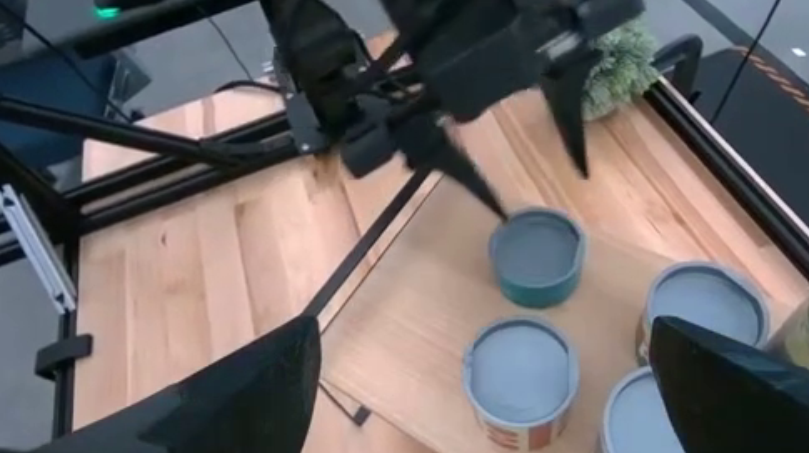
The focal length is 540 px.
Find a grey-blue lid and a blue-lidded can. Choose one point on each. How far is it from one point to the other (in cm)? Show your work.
Grey-blue lid: pixel (701, 292), depth ≈ 31.2 cm
Blue-lidded can: pixel (537, 247), depth ≈ 37.1 cm
Offset in the image plane ≈ 8.8 cm
Depth offset = 37.1 - 31.2 = 5.9 cm
Straight-line distance = √(offset in the image plane² + depth offset²) = √(8.8² + 5.9²) = 10.6 cm
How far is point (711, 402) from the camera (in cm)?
8.8
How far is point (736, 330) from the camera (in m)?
0.298
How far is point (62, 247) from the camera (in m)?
0.660
